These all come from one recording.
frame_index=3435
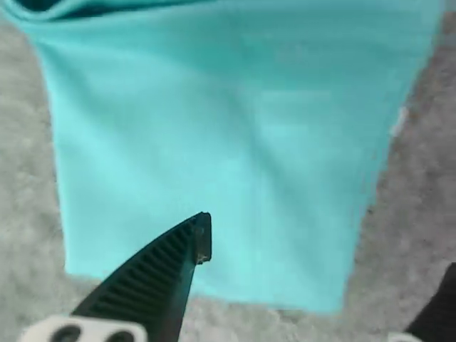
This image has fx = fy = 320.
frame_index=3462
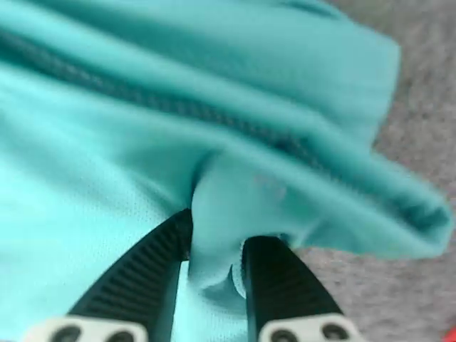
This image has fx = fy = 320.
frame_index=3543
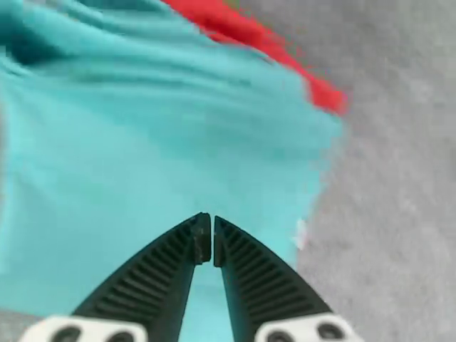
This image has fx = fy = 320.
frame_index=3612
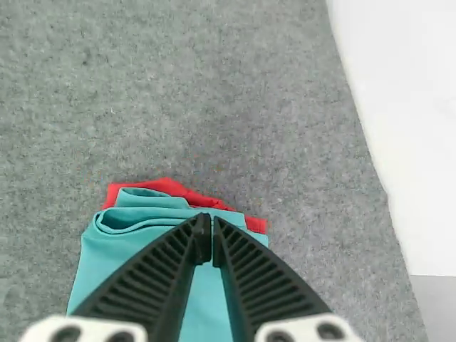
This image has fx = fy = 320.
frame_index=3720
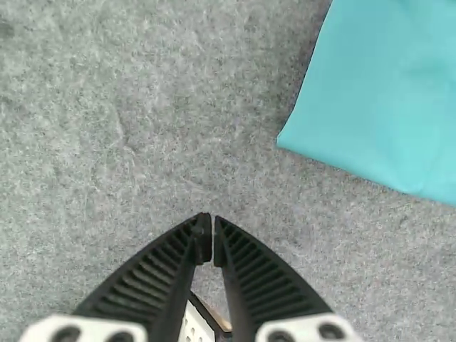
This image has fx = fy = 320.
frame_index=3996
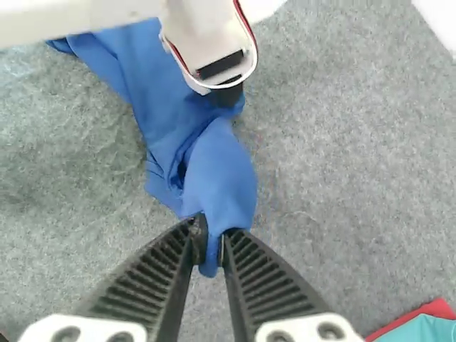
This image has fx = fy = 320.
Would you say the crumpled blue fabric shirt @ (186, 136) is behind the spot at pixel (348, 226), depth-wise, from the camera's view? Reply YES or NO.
NO.
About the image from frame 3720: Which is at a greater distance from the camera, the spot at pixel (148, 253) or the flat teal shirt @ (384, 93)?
The flat teal shirt @ (384, 93).
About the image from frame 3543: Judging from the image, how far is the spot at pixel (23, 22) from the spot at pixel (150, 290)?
13 cm.
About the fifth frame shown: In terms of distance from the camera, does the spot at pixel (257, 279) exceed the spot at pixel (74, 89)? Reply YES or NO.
NO.
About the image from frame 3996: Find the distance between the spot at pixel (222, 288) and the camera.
31 cm.
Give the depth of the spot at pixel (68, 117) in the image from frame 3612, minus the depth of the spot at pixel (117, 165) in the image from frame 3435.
12 cm.
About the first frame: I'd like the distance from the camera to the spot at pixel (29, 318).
24 cm.
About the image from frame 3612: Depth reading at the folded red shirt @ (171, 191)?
29 cm.
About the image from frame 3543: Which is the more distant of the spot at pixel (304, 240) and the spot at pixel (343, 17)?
The spot at pixel (304, 240).
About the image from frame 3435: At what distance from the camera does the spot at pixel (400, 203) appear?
17 cm.
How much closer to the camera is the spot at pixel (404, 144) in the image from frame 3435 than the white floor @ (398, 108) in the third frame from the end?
24 cm.
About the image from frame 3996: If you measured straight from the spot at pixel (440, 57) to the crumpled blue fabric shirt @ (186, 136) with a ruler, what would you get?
34 cm.
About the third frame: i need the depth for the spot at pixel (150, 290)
9 cm.
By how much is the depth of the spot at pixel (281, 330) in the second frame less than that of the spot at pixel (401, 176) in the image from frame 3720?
15 cm.
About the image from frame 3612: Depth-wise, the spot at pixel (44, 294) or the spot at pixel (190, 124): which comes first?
The spot at pixel (44, 294).
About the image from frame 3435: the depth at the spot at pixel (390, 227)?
18 cm.
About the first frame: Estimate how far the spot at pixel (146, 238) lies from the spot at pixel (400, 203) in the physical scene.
14 cm.
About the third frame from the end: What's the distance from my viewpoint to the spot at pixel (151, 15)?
34 cm.
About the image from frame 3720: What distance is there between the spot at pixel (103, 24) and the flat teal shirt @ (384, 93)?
19 cm.
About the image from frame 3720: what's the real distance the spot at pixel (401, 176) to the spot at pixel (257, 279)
17 cm.
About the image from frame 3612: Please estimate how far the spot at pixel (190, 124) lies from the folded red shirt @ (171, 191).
8 cm.
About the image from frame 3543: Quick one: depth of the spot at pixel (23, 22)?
15 cm.
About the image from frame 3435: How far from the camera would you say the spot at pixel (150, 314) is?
8 cm.
